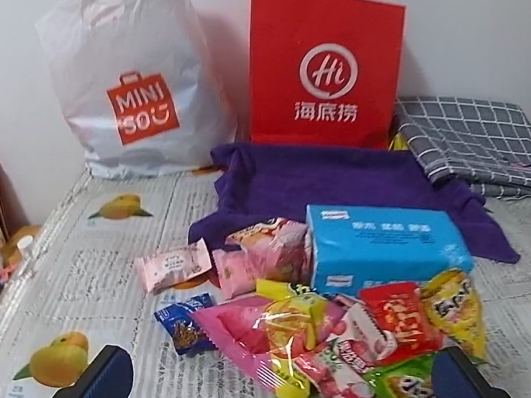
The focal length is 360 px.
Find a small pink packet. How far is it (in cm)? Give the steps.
Pixel: (173, 265)
Opposite edges: (141, 278), (209, 253)
Apparent span = √((209 - 141)² + (278 - 253)²) = 72 px
Physical span ≈ 7.2 cm
Distance = focal length × physical span / apparent span = 360 × 7.2 / 72 = 36.0 cm
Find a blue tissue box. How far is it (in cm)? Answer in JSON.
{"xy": [383, 247], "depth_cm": 30.4}
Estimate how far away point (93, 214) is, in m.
0.417
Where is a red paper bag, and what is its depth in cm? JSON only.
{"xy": [328, 69], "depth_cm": 46.7}
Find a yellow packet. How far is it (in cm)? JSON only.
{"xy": [456, 314], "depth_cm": 27.6}
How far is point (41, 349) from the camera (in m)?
0.256
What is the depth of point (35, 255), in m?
0.360
